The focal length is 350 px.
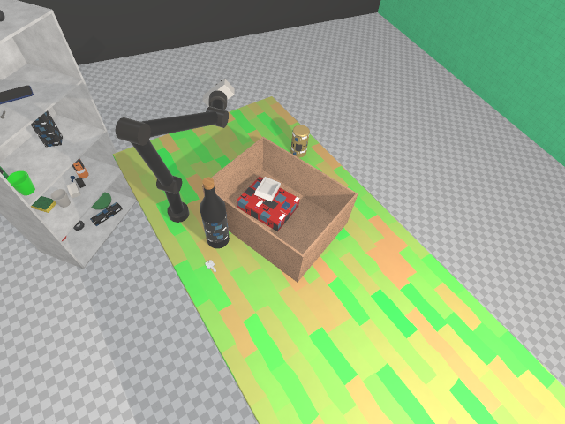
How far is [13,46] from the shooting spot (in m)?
1.523

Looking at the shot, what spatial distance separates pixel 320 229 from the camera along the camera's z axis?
48.51 inches

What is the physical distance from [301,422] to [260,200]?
685 millimetres

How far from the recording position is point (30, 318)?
5.928 feet

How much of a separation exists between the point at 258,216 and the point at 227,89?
440 millimetres

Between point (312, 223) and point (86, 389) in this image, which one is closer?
point (312, 223)

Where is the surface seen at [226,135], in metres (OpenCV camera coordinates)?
(-0.239, -0.326, 1.485)

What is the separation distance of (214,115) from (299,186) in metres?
0.404

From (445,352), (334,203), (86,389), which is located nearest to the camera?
(445,352)

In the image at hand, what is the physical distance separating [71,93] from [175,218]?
98.7 centimetres

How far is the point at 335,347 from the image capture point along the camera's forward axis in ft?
3.287

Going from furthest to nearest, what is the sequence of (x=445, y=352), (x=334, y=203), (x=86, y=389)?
1. (x=86, y=389)
2. (x=334, y=203)
3. (x=445, y=352)

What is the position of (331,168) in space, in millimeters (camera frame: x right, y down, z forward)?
(199, -177, 1411)

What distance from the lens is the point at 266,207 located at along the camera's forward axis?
121.5cm

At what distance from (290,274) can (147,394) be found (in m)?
1.076

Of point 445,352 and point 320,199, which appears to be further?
point 320,199

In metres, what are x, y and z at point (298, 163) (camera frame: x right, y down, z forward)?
(0.057, -0.167, 1.207)

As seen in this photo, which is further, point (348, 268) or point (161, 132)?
point (348, 268)

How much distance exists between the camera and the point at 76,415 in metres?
1.572

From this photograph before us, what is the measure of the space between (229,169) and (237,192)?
0.503 feet

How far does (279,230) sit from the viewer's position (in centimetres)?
121.8

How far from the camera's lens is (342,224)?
1.206 metres

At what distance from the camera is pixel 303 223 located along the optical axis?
1241 mm
